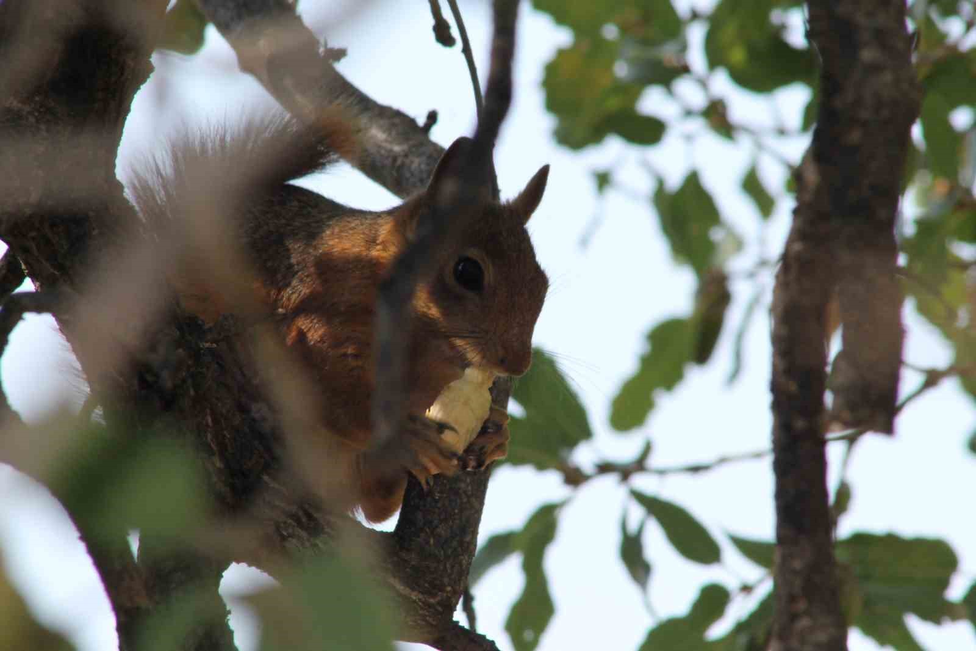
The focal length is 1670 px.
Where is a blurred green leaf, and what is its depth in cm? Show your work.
Pixel: (130, 484)
Endpoints: (60, 472), (204, 498)
Apparent size = sqrt((204 - 60)**2 + (498 - 472)**2) = 146 px
Actual size ~ 3.2 cm
Distance from the camera = focal length * actual size / apparent size = 1670 * 3.2 / 146 = 36.6 cm
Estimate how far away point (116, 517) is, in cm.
35.8
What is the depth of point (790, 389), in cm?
47.6
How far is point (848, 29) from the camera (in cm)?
47.4
